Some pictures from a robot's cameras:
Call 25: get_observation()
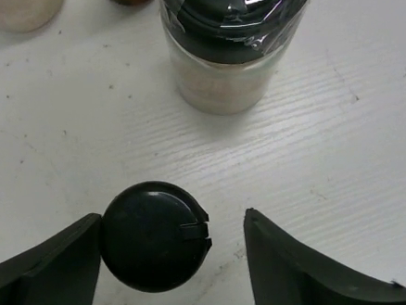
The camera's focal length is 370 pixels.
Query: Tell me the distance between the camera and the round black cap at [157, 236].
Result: 0.131 m
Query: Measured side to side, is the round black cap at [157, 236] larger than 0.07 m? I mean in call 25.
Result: No
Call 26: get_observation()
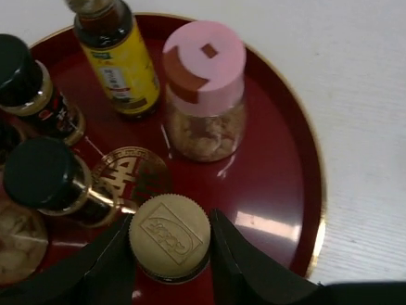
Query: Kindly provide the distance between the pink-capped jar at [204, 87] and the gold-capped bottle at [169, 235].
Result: 0.106 m
